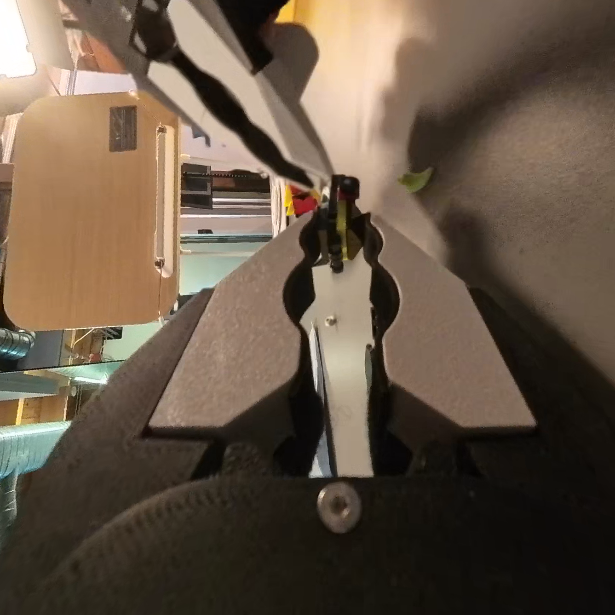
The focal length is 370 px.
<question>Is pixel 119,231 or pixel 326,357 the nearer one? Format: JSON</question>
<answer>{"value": "pixel 326,357"}</answer>
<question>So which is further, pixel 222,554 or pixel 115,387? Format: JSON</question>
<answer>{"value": "pixel 115,387"}</answer>
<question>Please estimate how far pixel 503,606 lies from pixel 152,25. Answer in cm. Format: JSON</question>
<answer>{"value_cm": 22.5}</answer>
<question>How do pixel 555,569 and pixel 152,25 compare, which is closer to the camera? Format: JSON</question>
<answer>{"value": "pixel 555,569"}</answer>
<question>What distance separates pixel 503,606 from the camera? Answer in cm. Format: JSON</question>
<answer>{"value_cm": 4.5}</answer>
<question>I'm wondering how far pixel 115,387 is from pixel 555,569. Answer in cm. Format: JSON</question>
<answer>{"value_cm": 7.4}</answer>
